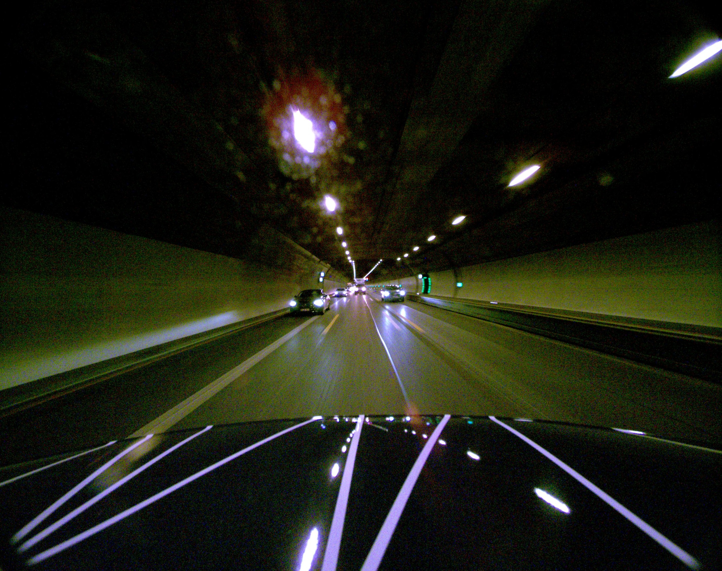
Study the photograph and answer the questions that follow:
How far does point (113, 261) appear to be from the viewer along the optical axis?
20.0ft

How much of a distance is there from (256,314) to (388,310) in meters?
8.24

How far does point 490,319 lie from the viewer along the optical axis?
31.6 feet

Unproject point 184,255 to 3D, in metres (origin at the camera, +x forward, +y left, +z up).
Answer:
(8.46, 5.93, 1.08)

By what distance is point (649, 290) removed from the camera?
8.62 meters

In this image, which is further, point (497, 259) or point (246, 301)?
point (497, 259)

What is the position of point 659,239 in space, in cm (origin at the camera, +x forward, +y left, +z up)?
(811, -950, 156)

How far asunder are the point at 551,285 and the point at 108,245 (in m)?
17.2

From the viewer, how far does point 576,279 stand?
1154cm

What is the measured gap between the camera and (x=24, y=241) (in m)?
4.46

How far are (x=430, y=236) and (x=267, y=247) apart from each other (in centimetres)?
1068

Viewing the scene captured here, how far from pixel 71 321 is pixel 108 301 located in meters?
0.89

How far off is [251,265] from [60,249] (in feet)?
28.2

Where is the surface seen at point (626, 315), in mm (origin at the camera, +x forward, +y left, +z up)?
(9234, -9613, -994)

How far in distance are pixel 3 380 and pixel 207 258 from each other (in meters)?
6.24

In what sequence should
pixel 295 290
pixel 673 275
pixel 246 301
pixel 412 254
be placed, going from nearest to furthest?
pixel 673 275
pixel 246 301
pixel 295 290
pixel 412 254

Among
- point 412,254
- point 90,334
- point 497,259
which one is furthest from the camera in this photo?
point 412,254

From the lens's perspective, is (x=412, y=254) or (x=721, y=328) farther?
(x=412, y=254)

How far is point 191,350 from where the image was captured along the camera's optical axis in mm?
7169

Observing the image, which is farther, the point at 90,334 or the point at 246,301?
the point at 246,301

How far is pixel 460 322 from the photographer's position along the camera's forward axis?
35.8ft

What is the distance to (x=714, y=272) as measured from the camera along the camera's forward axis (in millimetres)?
7022

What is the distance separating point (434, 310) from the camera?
52.6ft
